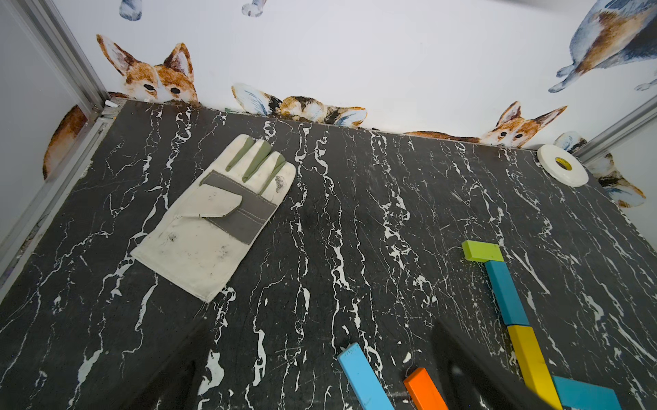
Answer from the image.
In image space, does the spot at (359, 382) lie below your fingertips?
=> Yes.
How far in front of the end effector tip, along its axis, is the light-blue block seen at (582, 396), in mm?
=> 97 mm more.
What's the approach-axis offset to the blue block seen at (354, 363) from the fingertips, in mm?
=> Looks like 97 mm.
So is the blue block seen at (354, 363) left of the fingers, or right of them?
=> Looks like right.
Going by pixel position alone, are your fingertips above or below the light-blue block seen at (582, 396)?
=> The fingertips appear above the light-blue block seen at (582, 396) in the photo.
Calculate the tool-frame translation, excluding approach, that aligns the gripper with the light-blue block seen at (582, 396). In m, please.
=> Go 0.34 m to the right and 0.26 m down.
